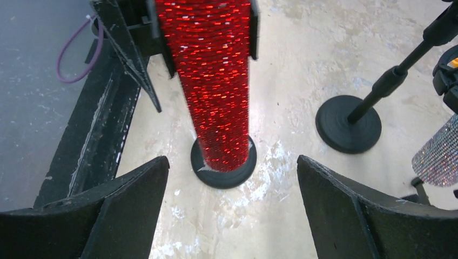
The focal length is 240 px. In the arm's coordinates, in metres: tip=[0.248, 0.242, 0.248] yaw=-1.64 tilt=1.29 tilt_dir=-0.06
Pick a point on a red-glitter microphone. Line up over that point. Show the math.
Red-glitter microphone: pixel (210, 33)
Going straight down, the gripper lands at: (233, 219)
Gap right in the picture: about -0.006 m
Gap up in the picture: about 0.034 m
Picture right, in the arm's axes = (cos(yaw), sin(yaw)) = (cos(-1.64), sin(-1.64)) = (-0.069, -0.998)
Picture up, in the arm's axes = (-sin(yaw), cos(yaw)) = (0.998, -0.069)
Move = gap right * picture right + gap up * picture up = -0.006 * (-0.069, -0.998) + 0.034 * (0.998, -0.069) = (0.034, 0.004) m
New position = tip + move = (0.248, 0.242) + (0.034, 0.004) = (0.282, 0.246) m
Length of the move = sqrt(0.034^2 + 0.004^2) = 0.034 m
Lined up before the move (within 0.02 m)? 0.034 >= 0.02, so no
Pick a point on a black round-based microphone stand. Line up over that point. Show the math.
Black round-based microphone stand: pixel (347, 118)
Going straight down, the gripper lands at: (233, 219)
Gap right in the picture: about 0.195 m
Gap up in the picture: about 0.159 m
Picture right, in the arm's axes = (cos(yaw), sin(yaw)) = (cos(-1.64), sin(-1.64)) = (-0.069, -0.998)
Picture up, in the arm's axes = (-sin(yaw), cos(yaw)) = (0.998, -0.069)
Move = gap right * picture right + gap up * picture up = 0.195 * (-0.069, -0.998) + 0.159 * (0.998, -0.069) = (0.145, -0.206) m
New position = tip + move = (0.248, 0.242) + (0.145, -0.206) = (0.393, 0.036) m
Length of the move = sqrt(0.145^2 + (-0.206)^2) = 0.252 m
Lined up before the move (within 0.02 m)? 0.252 >= 0.02, so no
